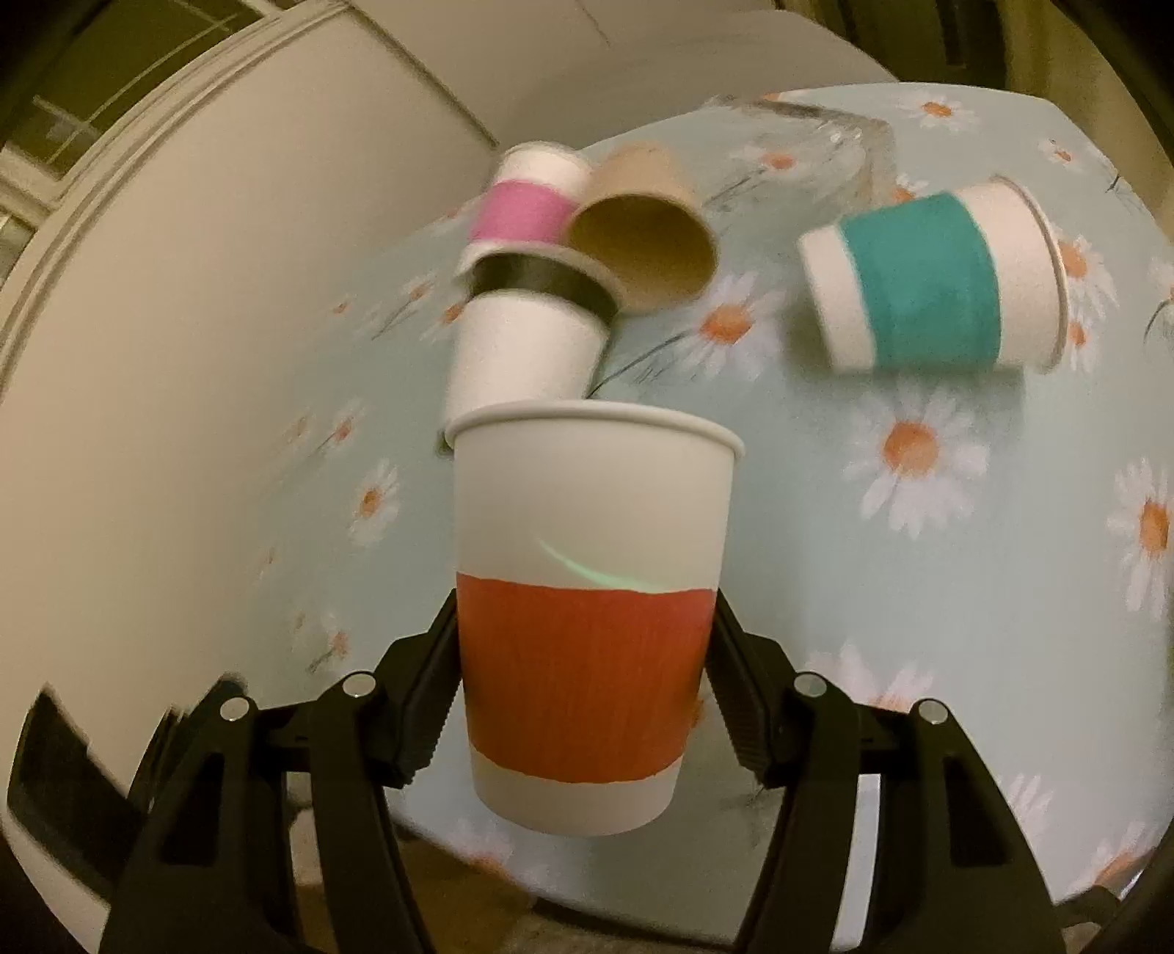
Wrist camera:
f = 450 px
**Could a parallel gripper set to 3.7 cm close around the red-banded white paper cup near (593, 511)? Answer yes or no.**
No.

**Please compute the straight-line distance between the red-banded white paper cup near (593, 511) and the brown cup near (637, 220). A rough figure will do. Reply in plain English.**
Straight line: 15 cm.

**If you measured from the camera, would the teal-banded cup near (915, 286) or the brown cup near (637, 220) be closer? Reply in plain English.**
That's the teal-banded cup.

